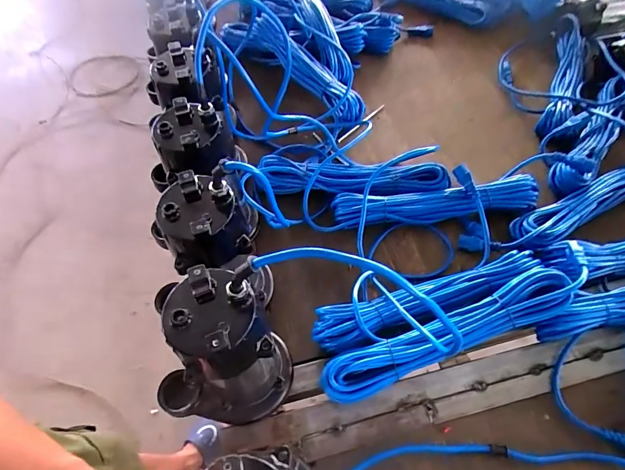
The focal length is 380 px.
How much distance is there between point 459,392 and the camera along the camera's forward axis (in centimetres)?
51.6

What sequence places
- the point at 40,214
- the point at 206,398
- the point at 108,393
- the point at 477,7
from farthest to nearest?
the point at 40,214, the point at 108,393, the point at 477,7, the point at 206,398

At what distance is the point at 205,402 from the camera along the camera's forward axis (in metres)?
0.481

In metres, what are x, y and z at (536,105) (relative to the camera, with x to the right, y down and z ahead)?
(0.489, -0.282, 0.824)

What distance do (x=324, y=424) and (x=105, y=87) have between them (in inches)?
90.12

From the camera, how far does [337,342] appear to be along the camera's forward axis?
51.5 centimetres

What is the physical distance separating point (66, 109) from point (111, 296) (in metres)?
1.092

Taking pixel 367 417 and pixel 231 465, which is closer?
pixel 231 465

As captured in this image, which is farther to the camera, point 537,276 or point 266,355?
point 537,276

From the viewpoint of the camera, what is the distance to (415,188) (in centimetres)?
67.3

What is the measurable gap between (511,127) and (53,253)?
1.843 m

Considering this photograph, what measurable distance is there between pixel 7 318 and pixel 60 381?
36.8cm

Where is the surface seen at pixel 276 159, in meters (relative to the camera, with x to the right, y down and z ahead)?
(-0.067, -0.141, 0.708)

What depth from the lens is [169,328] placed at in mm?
339

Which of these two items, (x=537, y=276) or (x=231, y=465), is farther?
(x=537, y=276)

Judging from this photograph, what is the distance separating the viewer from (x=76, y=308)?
4.949 feet

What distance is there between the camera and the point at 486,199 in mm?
644

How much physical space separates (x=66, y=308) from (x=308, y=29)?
4.569 feet

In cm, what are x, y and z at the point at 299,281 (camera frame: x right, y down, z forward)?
(-2.2, 7.7, 62.9)

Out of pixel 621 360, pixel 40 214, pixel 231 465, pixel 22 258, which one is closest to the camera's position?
pixel 231 465

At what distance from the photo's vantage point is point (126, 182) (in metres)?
1.817

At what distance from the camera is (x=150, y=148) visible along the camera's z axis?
1776 mm

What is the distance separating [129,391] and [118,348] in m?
0.185
